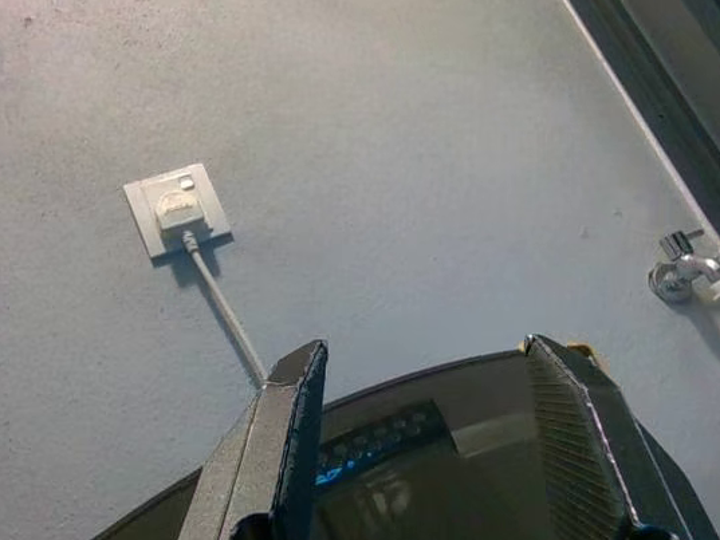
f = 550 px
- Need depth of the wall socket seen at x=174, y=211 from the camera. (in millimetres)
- About 609 mm
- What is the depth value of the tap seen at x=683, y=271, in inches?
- About 28.1 in
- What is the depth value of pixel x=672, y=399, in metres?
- About 0.679 m
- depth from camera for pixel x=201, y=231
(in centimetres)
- About 61.2 cm
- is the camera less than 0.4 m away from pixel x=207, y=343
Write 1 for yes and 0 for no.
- 0
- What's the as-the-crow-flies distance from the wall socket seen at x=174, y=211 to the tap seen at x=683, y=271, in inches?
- About 25.4 in
